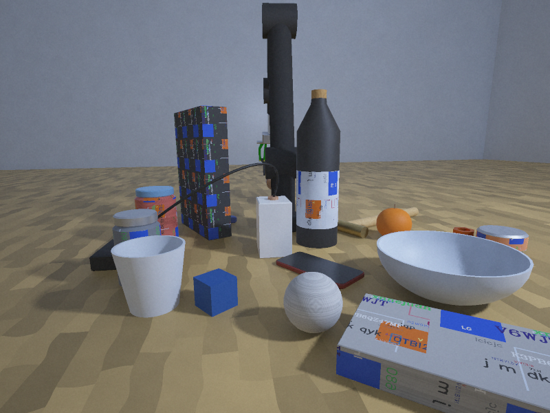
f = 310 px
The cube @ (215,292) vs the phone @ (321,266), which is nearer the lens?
the cube

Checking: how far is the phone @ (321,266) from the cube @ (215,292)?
about 20.4 cm

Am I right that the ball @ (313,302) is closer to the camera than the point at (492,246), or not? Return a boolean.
true

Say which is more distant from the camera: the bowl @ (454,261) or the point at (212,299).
the bowl @ (454,261)

